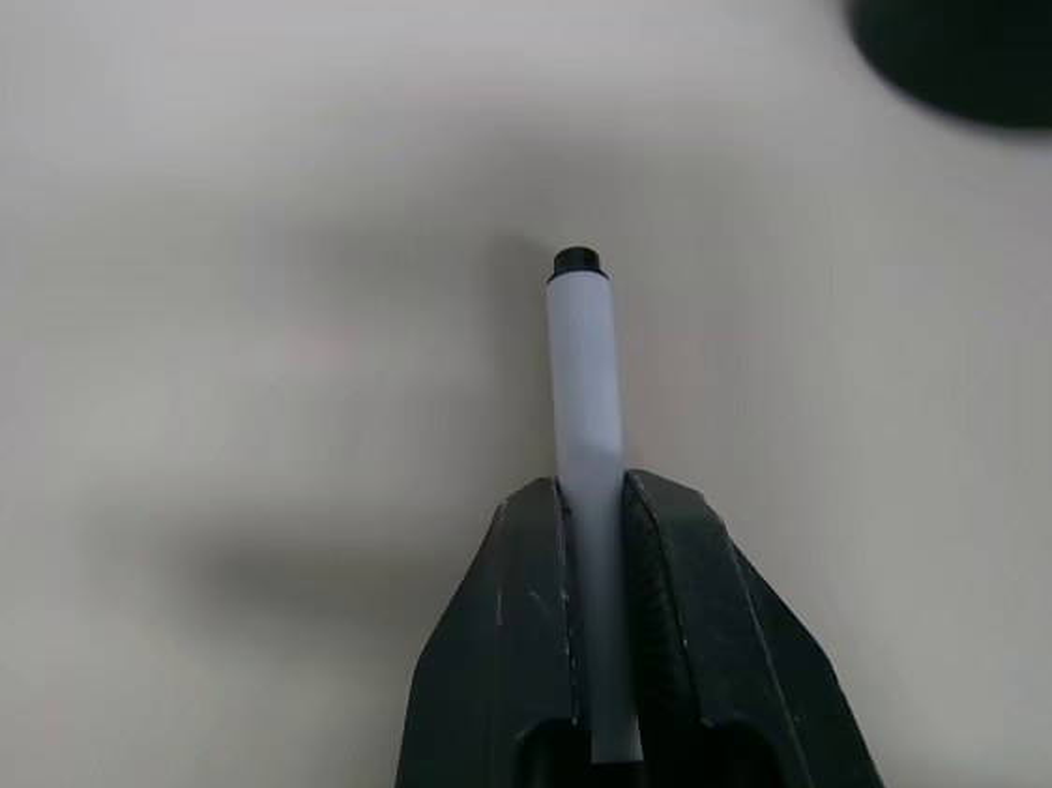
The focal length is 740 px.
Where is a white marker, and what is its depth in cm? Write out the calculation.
Location: (588, 431)
Opposite edges: (576, 247), (611, 763)
Span in the image = sqrt((611 - 576)^2 + (763 - 247)^2) = 517 px
Actual span ≈ 6.5 cm
Distance = focal length * actual span / span in the image = 740 * 6.5 / 517 = 9.3 cm
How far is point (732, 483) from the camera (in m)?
0.10
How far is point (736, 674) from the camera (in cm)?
6.2
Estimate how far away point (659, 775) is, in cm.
6.6
